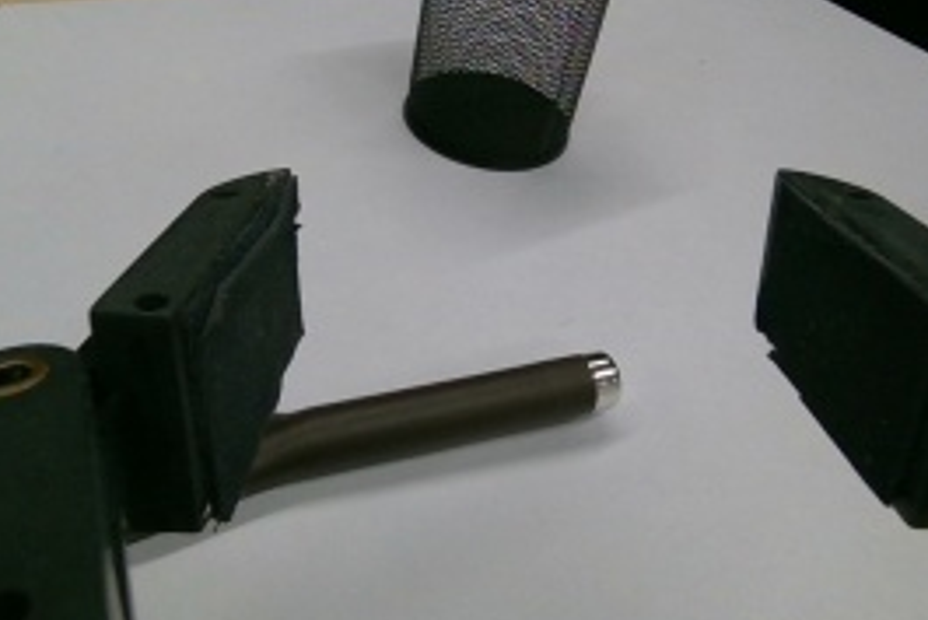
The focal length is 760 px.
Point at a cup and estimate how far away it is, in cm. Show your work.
Location: (523, 12)
Edge pixels: (421, 21), (592, 41)
Size in pixels = √((592 − 421)² + (41 − 21)²) = 172 px
Actual size ≈ 7.4 cm
Distance from the camera = focal length × actual size / size in pixels = 760 × 7.4 / 172 = 32.7 cm
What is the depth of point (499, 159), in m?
0.35
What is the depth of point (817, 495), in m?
0.24
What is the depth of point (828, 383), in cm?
9.1
